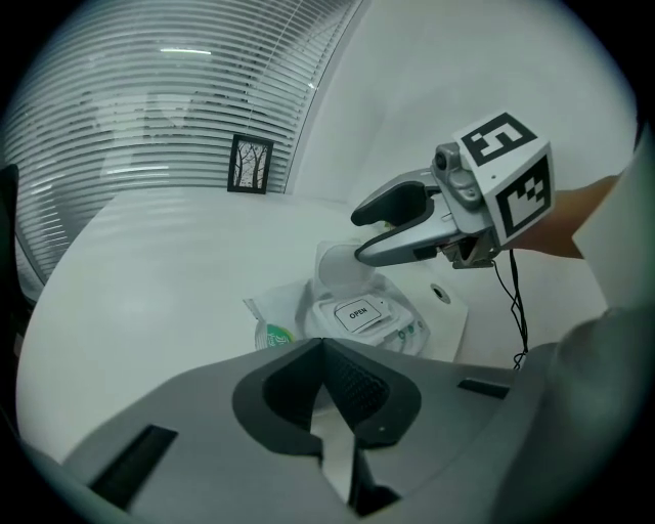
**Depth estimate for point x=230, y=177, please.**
0.363 metres

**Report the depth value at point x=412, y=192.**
0.159 metres

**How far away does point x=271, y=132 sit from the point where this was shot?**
0.374 metres

